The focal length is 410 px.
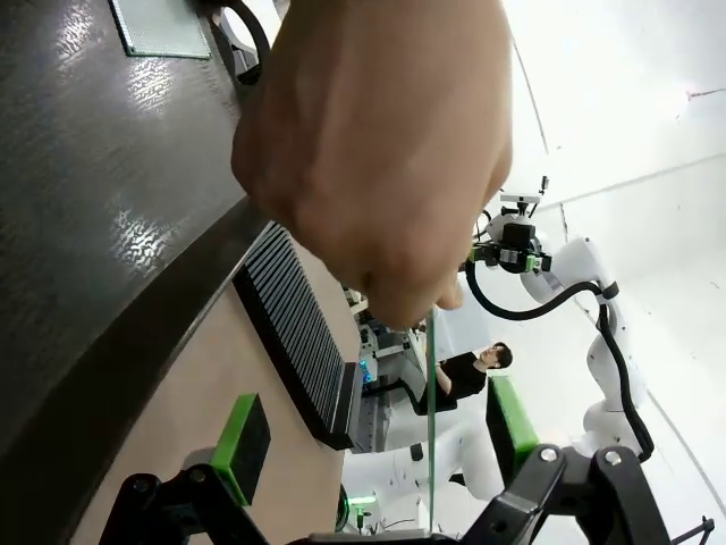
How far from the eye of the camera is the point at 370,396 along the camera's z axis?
3425 mm

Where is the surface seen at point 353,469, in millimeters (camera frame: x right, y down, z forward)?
(-20, 415, 830)

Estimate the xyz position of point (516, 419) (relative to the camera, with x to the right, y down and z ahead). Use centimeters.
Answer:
(4.6, 4.2, 11.2)

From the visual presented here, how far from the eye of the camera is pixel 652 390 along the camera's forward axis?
292.3 cm

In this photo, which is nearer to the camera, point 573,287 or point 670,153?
point 573,287

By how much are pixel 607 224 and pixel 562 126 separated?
1288 millimetres

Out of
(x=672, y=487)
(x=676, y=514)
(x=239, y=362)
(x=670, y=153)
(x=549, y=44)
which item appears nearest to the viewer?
(x=239, y=362)

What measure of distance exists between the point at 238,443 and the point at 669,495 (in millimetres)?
3323

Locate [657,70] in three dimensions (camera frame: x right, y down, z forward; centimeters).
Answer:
(324.2, -228.2, 326.4)

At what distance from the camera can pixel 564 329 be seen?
419.4 centimetres

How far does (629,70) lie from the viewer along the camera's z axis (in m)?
3.328

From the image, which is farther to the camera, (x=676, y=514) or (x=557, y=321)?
(x=557, y=321)

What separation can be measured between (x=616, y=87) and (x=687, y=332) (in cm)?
265.7

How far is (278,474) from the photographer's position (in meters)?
0.408

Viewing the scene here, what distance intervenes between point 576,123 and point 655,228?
172.5 centimetres

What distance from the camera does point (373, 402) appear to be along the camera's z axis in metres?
3.513

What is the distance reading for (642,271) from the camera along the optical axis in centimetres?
435.8

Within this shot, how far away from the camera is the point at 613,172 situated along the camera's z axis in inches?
152.41

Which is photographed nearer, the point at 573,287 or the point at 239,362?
the point at 239,362

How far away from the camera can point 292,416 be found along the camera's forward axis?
0.487 m

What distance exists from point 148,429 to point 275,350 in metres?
0.235

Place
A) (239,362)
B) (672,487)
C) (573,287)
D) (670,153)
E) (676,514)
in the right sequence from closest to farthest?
(239,362) < (573,287) < (676,514) < (672,487) < (670,153)

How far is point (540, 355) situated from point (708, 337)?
1879mm
